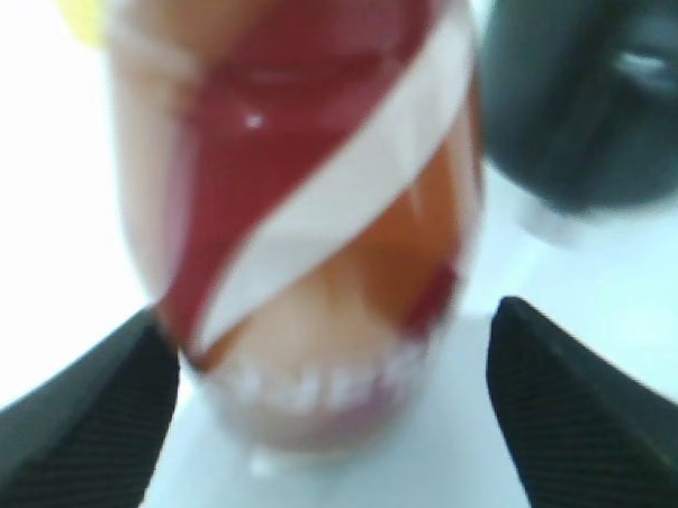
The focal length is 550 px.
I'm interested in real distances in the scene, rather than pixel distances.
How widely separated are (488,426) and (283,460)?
0.064 meters

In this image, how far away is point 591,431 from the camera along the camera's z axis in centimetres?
8.2

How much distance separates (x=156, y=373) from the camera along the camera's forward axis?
10.9cm

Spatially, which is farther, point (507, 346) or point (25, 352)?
point (25, 352)

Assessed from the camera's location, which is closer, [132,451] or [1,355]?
[132,451]

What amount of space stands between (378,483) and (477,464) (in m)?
0.030

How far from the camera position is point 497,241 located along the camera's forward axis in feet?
0.675

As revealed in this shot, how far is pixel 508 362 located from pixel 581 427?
28 millimetres

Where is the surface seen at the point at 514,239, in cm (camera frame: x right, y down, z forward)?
(6.5, -0.5, 20.5)

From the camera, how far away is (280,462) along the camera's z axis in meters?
0.174

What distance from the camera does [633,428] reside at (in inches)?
2.94

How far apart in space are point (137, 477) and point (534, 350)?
0.245 feet

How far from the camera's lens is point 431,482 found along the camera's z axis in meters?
0.166

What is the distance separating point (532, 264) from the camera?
19.8cm

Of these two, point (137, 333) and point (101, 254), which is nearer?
point (137, 333)

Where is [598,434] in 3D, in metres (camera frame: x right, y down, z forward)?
(0.037, 0.026, 0.080)

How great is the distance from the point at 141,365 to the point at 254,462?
86mm

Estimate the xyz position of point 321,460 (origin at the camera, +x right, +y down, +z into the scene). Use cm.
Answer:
(-0.6, 6.3, 17.3)

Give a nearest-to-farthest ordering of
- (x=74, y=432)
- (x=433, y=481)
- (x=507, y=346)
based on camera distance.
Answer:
(x=74, y=432) → (x=507, y=346) → (x=433, y=481)

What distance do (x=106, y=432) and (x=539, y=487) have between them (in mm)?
75

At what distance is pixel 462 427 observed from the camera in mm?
173

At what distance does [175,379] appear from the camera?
121 millimetres

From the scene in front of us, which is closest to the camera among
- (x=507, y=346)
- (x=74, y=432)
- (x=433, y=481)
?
(x=74, y=432)
